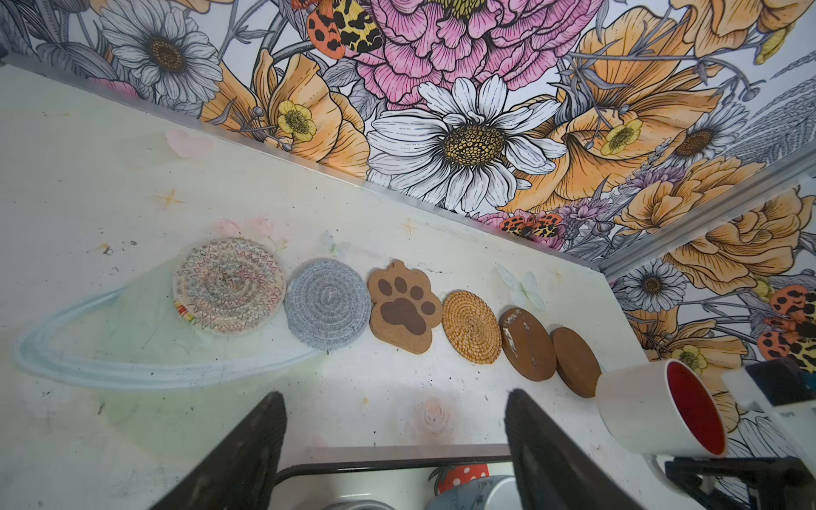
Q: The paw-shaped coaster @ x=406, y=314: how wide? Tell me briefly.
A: Close to 11.1 centimeters.
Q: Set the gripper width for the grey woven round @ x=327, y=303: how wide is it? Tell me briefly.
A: Best guess: 10.3 centimeters.
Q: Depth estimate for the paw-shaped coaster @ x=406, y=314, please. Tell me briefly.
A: About 38.9 centimeters.
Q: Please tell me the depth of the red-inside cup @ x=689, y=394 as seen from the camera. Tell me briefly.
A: Around 31.9 centimeters.
